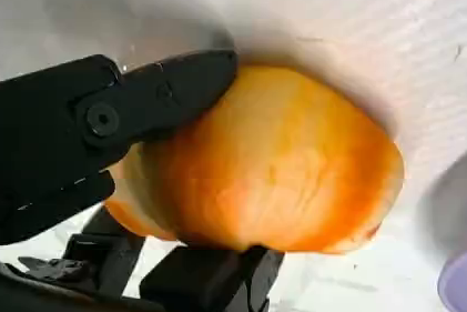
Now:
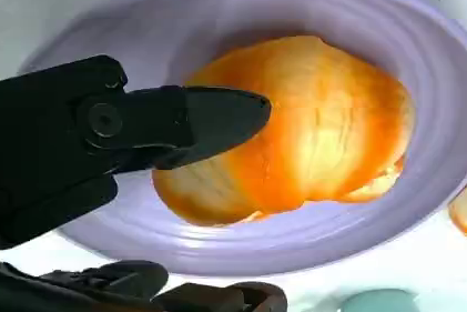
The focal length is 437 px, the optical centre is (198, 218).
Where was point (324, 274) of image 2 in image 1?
out of view
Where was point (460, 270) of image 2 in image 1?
out of view
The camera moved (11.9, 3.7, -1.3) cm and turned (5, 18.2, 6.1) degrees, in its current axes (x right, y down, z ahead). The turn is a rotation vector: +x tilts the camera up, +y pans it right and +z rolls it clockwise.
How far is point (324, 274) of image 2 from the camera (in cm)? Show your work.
In image 1: out of view, so can't triangulate
Depth ≈ 33.8 cm
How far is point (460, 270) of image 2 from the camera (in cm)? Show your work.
In image 1: out of view, so can't triangulate
Depth ≈ 33.3 cm
